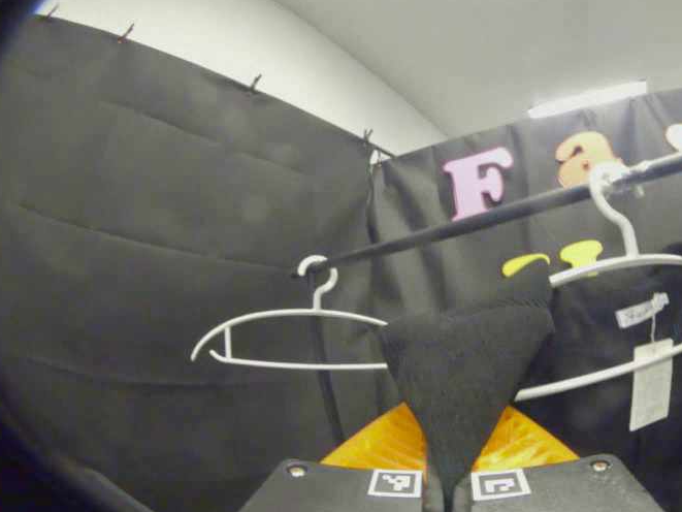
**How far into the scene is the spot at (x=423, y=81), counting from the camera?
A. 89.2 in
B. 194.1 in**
A

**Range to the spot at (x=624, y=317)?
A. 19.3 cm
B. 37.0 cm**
A

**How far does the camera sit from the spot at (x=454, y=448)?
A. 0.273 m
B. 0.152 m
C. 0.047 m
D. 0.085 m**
D

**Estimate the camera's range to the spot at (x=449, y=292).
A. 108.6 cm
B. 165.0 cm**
A

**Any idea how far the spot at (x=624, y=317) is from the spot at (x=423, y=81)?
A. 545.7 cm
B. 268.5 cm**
B

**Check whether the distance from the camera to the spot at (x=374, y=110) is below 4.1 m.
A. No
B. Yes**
B

